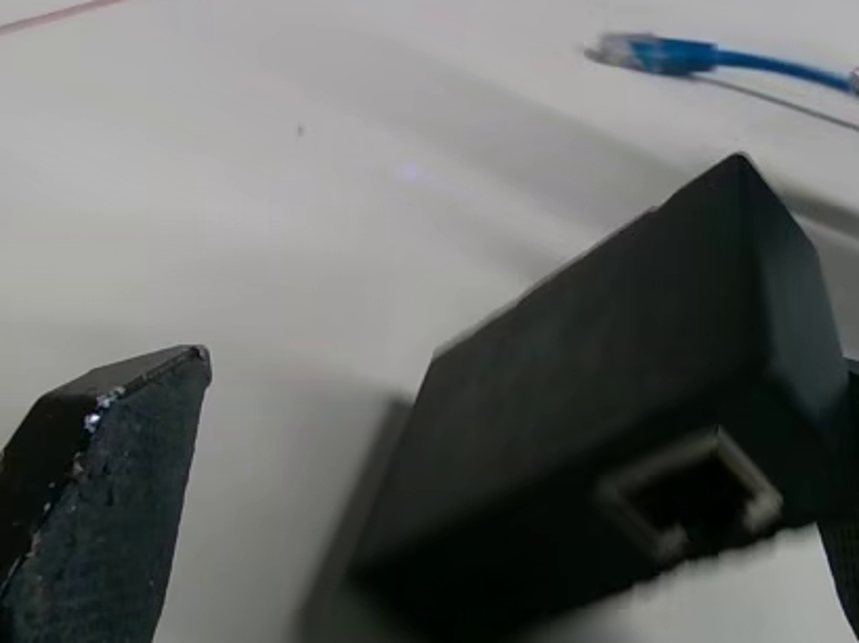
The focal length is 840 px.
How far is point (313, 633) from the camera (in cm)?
9.5
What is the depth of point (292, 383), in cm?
12.5
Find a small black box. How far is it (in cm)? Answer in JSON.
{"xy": [641, 421], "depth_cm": 7.9}
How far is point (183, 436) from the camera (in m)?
0.09
